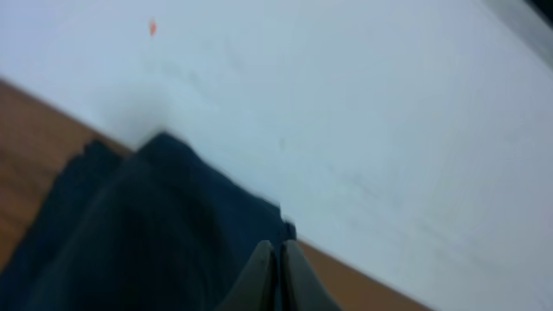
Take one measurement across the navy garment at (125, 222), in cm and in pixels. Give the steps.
Actual size ≈ 26.6 cm
Edge pixels: (35, 222), (282, 222)
Size in pixels = 282 − 35 = 247 px
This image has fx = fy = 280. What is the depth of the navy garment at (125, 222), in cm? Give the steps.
Depth = focal length × actual size / size in pixels = 280 × 26.6 / 247 = 30.2 cm
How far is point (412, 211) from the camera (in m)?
0.364
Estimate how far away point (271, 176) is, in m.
0.361
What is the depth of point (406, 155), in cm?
31.8
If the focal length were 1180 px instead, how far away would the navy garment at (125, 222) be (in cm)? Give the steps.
Depth = focal length × actual size / size in pixels = 1180 × 26.6 / 247 = 127.1 cm
